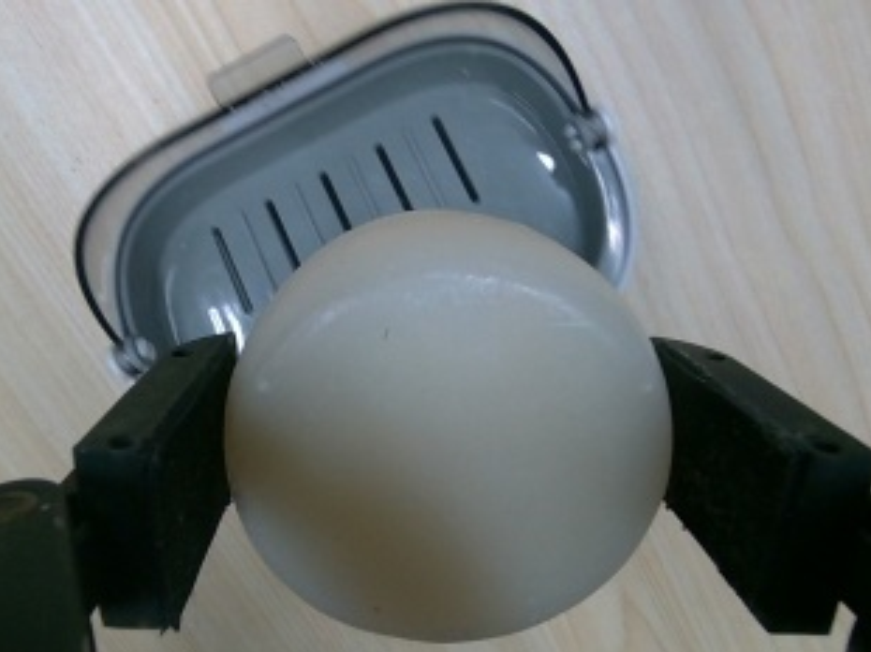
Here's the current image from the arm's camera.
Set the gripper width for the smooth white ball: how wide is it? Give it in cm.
5.8
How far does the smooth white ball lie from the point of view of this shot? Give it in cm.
7.4
